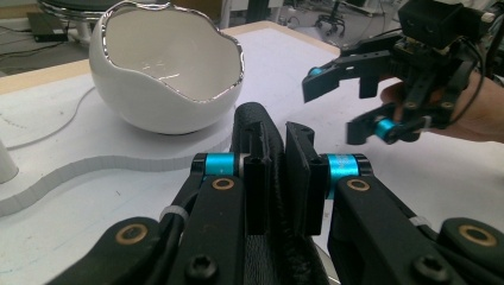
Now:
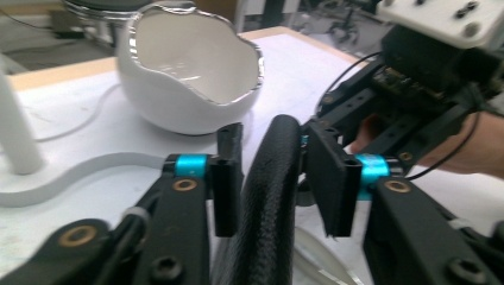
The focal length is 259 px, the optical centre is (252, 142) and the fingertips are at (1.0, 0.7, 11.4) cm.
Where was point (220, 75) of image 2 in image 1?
[201, 72]
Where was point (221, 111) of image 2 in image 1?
[202, 108]
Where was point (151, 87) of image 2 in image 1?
[127, 87]
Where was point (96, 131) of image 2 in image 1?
[74, 135]
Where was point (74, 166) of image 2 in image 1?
[50, 173]
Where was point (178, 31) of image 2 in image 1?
[154, 28]
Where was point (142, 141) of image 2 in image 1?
[121, 144]
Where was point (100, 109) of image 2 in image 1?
[77, 113]
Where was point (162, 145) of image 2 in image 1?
[143, 146]
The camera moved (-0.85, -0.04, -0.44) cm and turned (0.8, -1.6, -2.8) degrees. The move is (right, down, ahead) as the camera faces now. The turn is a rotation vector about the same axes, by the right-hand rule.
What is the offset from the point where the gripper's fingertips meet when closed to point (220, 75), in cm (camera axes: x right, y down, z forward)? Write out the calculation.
In image 1: (201, 72)
Lens distortion: small
With the camera's turn undone = (201, 72) rotated by (-0.8, 1.6, 2.8) degrees = (212, 74)
Parallax in x = 212 − 220 = -8 px, too small to triangulate
Depth by eye ≈ 28.9 cm
Right of the camera = (x − centre x) × depth ÷ focal length = (220 − 252) × 28.9 ÷ 259 = -3.6 cm
Down from the camera = (y − centre y) × depth ÷ focal length = (75 − 142) × 28.9 ÷ 259 = -7.5 cm
From the fingertips = (right, down, depth) − fingertips = (-3.6, -7.5, 28.9) − (1.0, 0.7, 11.4) = (-4.6, -8.2, 17.5) cm
If I closed now, would that point be between the fingertips? no
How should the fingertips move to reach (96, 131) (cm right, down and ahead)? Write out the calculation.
In image 1: (74, 135)
Lens distortion: small, but the parallax is too slight for a reliable depth
Depth by eye ≈ 23.9 cm
Right of the camera = (x − centre x) × depth ÷ focal length = (96 − 252) × 23.9 ÷ 259 = -14.4 cm
Down from the camera = (y − centre y) × depth ÷ focal length = (131 − 142) × 23.9 ÷ 259 = -1.0 cm
From the fingertips = (right, down, depth) − fingertips = (-14.4, -1.0, 23.9) − (1.0, 0.7, 11.4) = (-15.4, -1.7, 12.5) cm
If I closed now, would that point be between the fingertips? no
